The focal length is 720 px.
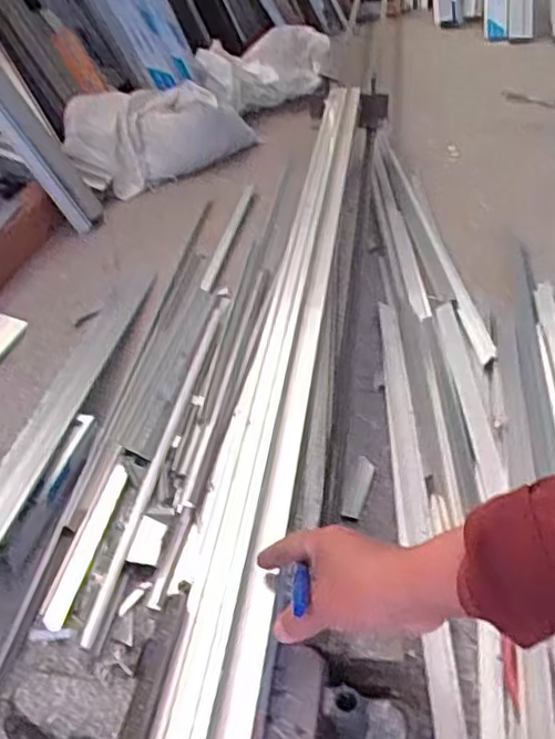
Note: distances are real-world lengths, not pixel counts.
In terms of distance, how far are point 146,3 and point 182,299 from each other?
0.970m

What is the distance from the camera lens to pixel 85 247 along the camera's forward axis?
1434mm

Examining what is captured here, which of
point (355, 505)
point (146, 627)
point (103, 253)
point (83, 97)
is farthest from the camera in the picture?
point (83, 97)

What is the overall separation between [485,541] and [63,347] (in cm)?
91.2

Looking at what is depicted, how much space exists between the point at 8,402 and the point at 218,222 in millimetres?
603

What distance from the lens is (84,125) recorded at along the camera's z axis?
165.1cm

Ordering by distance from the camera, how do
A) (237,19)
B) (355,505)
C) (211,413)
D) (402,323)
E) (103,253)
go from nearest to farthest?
1. (355,505)
2. (211,413)
3. (402,323)
4. (103,253)
5. (237,19)

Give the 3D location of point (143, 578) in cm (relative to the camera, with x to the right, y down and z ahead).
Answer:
(-14.5, 22.6, 77.4)

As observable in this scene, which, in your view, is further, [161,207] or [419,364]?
[161,207]

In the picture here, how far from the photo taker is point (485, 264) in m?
1.272

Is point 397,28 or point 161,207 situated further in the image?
point 397,28

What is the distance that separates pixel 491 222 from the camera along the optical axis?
1398mm

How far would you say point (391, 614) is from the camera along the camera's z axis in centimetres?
43.3

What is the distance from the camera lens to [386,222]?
144.4 cm

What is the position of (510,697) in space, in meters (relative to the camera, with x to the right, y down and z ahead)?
(0.206, 0.290, 0.622)

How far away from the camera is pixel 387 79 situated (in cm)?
266.2

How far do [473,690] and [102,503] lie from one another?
18.47 inches

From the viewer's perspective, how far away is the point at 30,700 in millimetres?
595

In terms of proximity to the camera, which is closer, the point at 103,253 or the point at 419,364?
the point at 419,364

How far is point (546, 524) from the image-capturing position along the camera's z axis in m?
0.369

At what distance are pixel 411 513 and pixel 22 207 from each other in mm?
985

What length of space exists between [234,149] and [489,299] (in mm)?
864

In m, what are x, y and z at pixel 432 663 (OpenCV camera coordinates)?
(0.144, 0.273, 0.656)
